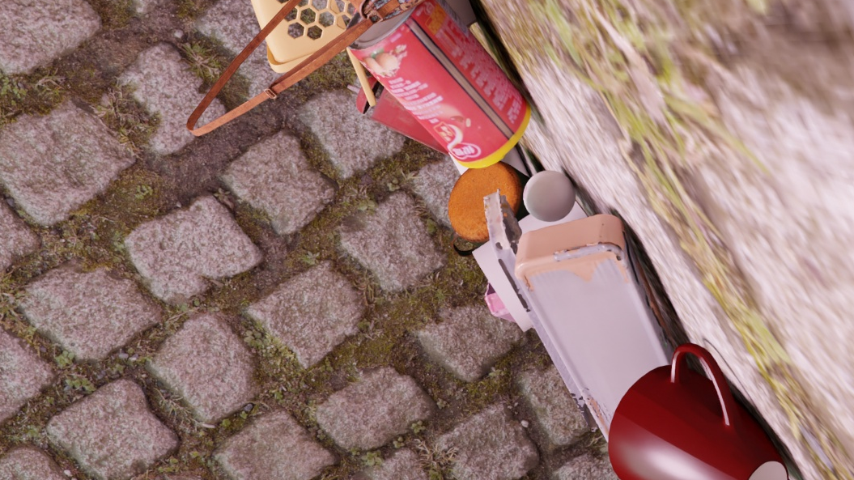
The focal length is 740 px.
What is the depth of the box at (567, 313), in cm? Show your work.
Opposite edges: (486, 196), (625, 394)
Actual size ≈ 17.9 cm
Size in the image = √((625 - 486)² + (394 - 196)²) = 242 px
Distance = focal length · actual size / size in the image = 740 · 17.9 / 242 = 54.7 cm
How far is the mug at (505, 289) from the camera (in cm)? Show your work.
Opposite edges: (576, 202), (517, 324)
Actual size ≈ 12.0 cm
Size in the image = √((576 - 517)² + (324 - 202)²) = 136 px
Distance = focal length · actual size / size in the image = 740 · 12.0 / 136 = 65.3 cm
